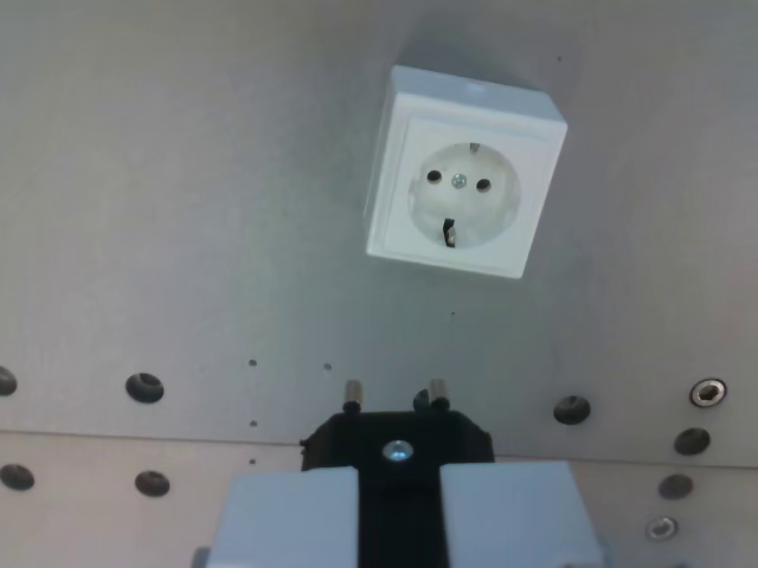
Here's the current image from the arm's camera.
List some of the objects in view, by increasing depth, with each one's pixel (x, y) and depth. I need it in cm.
1. white power socket: [463, 169], 26.6 cm
2. metal screw: [707, 392], 35.4 cm
3. metal screw: [660, 528], 39.7 cm

